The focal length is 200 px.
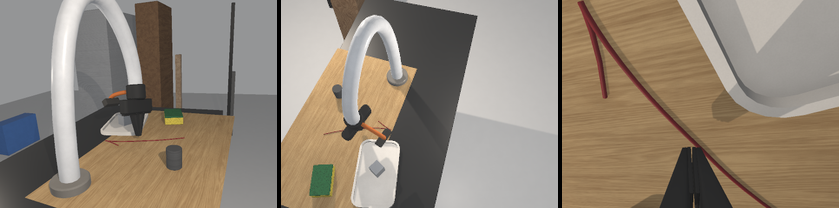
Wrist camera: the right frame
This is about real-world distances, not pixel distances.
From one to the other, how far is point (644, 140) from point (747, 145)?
3.20 inches

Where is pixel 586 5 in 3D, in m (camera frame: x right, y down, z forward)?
(-0.060, -0.052, 0.096)

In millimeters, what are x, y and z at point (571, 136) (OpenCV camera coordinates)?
(-116, 28, 171)

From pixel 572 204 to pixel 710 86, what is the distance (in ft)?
0.92

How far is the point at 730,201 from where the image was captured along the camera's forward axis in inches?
8.38

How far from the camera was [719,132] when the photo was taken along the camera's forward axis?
148 millimetres

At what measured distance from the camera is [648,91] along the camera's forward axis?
0.13 meters

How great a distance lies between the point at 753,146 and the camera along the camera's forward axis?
155mm

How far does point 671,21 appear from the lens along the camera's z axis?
0.10 meters

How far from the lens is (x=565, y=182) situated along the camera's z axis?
0.23 m

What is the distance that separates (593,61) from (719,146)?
0.11 metres

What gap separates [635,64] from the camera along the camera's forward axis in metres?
0.12

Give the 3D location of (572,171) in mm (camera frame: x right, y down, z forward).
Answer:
(-140, 73, 213)

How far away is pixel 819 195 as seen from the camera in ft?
0.61

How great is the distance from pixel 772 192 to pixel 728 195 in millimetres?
41

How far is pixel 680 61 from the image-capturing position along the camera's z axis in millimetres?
113
